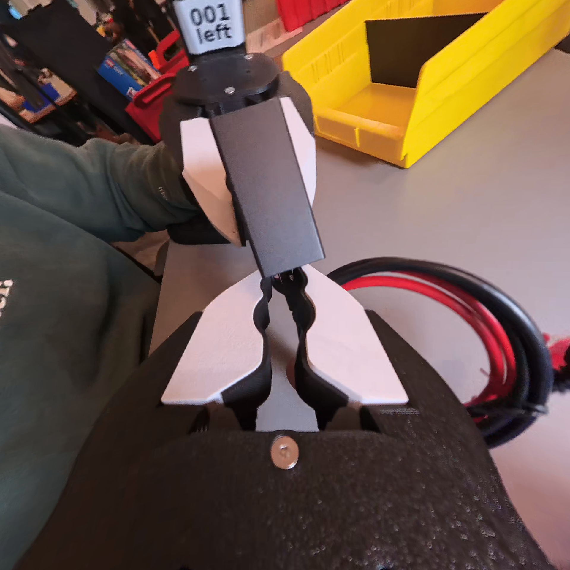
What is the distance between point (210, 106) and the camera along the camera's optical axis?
0.504 feet

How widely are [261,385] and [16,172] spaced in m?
0.375

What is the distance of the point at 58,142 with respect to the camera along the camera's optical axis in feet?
0.965

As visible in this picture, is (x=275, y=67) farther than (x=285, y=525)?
Yes

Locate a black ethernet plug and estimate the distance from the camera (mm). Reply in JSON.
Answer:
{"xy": [286, 281], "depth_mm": 127}

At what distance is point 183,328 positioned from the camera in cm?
8.6

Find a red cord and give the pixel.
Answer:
(462,305)

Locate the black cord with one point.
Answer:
[524, 336]

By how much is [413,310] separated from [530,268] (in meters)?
0.091

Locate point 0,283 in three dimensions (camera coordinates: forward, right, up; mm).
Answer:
(207, -247, 1)

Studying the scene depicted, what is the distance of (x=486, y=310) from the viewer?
106mm

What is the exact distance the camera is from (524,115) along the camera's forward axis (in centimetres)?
25.9

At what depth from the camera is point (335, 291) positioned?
0.346 ft

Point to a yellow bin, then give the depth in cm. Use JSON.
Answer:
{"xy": [432, 101], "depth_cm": 22.2}

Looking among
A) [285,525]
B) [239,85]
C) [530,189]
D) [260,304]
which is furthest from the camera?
[530,189]

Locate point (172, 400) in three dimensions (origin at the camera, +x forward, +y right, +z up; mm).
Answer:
(63, -30, -31)

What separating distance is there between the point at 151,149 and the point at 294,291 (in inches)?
12.30

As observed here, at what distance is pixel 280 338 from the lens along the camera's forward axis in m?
0.231

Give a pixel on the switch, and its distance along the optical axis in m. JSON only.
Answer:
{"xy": [265, 185], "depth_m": 0.090}

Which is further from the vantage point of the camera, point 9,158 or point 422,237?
point 9,158

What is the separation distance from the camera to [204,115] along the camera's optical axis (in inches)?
6.26

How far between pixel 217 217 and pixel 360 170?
0.820 feet
